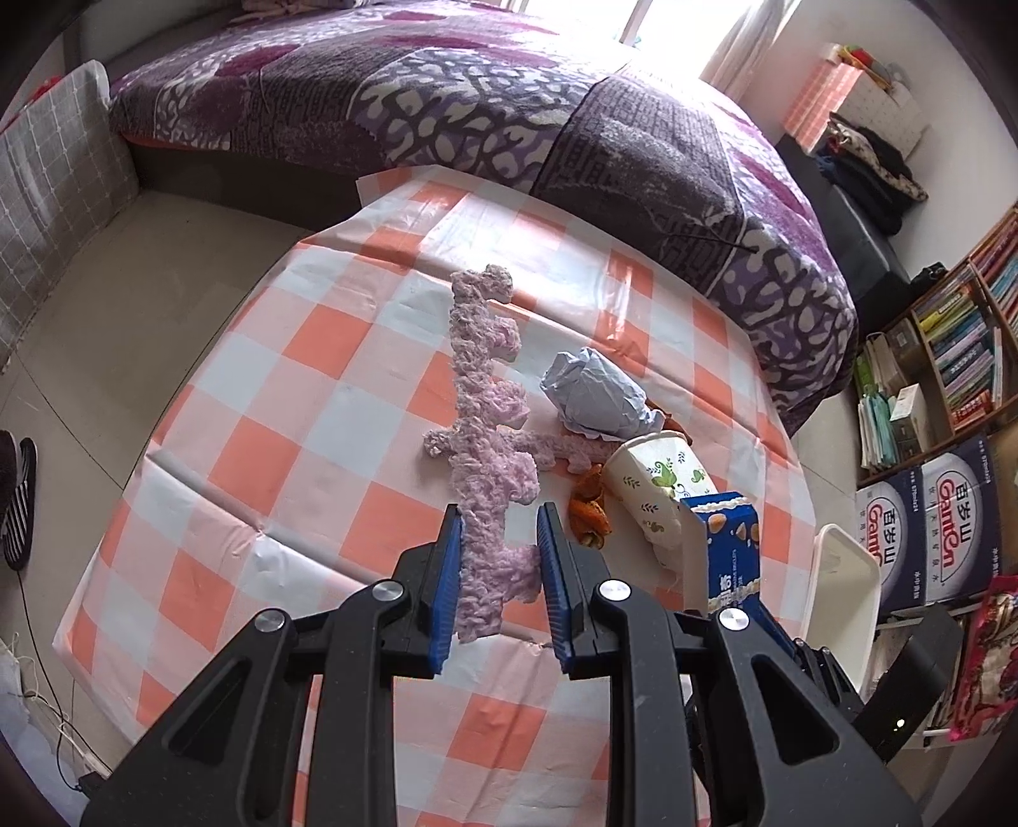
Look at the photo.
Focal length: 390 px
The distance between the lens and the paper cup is 0.25 m.
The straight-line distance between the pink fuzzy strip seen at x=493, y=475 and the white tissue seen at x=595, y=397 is 0.17 m.
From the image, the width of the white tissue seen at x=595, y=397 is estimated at 0.06 m.
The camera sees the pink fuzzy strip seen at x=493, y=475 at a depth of 0.12 m.
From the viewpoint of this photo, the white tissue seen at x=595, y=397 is 0.27 m away.
